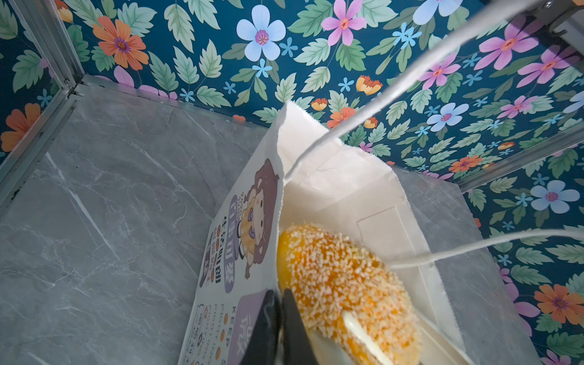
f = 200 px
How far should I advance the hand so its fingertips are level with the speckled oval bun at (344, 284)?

Approx. 0.8 cm.

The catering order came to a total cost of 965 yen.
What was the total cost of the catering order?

965 yen

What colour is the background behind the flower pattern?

Dark teal blue

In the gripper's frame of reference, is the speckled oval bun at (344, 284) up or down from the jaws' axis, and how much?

Shift 0.1 cm up to line up.

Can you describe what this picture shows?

A crumb-covered, bun-like item sits in an open white paper carton with cartoon printing, on a grey marbled surface in front of a floral backdrop.

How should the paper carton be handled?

Hold it gently by its sides so the thin paper doesn't crush or tip over.

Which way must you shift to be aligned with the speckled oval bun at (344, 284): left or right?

That's right.

